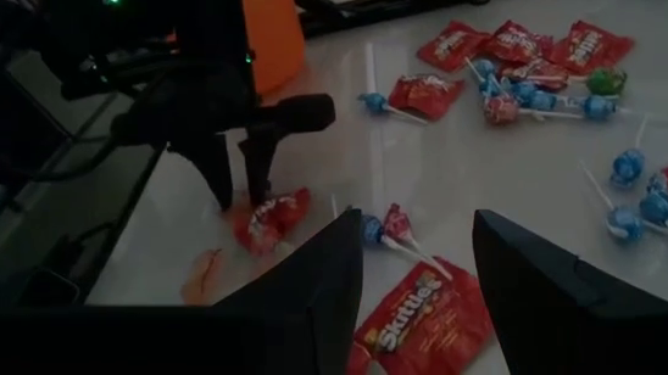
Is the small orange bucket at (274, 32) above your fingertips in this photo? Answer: Yes.
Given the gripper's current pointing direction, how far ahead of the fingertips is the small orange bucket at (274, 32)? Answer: Something like 40.4 cm.
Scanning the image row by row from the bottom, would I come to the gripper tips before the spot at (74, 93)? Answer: Yes.
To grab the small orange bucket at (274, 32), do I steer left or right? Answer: The answer is left.
